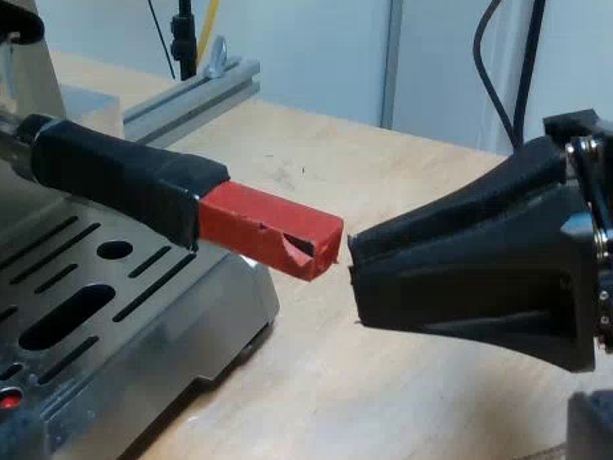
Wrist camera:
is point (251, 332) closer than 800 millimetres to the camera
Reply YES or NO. YES
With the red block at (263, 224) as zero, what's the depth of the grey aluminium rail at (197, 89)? 447 millimetres
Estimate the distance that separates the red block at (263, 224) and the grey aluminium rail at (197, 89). 470 millimetres
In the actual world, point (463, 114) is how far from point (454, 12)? 160 millimetres
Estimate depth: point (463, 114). 1311 millimetres
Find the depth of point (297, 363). 430 millimetres
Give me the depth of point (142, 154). 290 millimetres
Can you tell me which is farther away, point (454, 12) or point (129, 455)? point (454, 12)
